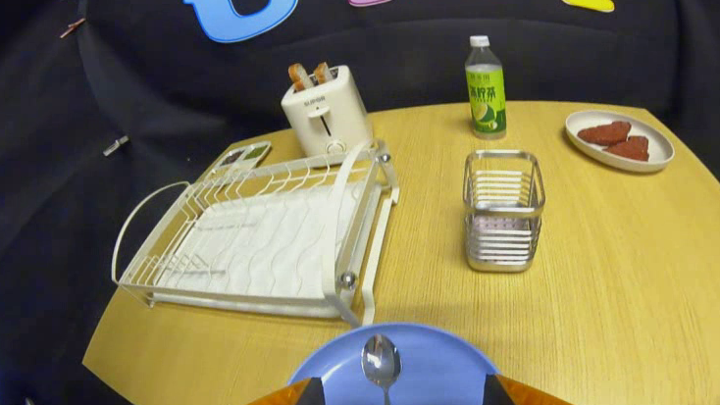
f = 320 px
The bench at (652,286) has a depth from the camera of 206 mm.
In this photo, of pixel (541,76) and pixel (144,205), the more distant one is pixel (144,205).
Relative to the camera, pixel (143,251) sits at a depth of 461 mm.
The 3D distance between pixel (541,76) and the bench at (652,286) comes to 662 mm.
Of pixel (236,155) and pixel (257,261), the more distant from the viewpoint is pixel (236,155).
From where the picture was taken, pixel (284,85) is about 804 mm away.
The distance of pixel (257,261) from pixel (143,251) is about 240 mm.
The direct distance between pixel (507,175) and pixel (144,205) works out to 1068 mm.
